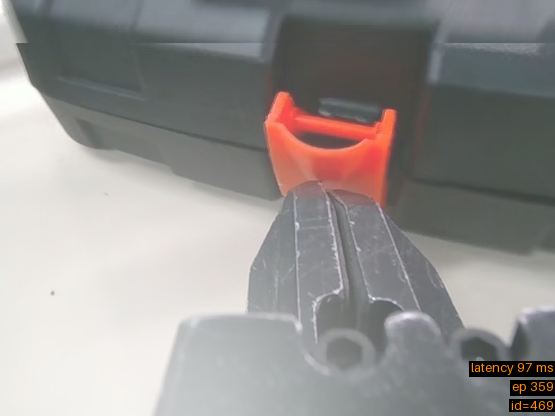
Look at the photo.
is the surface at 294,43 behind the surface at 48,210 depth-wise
No.
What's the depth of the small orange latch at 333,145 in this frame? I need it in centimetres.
Approximately 10.9 centimetres.
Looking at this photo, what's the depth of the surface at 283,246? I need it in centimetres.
Approximately 7.1 centimetres.
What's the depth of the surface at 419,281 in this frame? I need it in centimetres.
Approximately 6.4 centimetres.
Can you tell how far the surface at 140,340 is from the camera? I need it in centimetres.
Approximately 11.1 centimetres.
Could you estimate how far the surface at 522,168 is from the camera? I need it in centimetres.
Approximately 10.0 centimetres.
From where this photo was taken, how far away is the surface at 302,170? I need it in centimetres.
Approximately 11.0 centimetres.
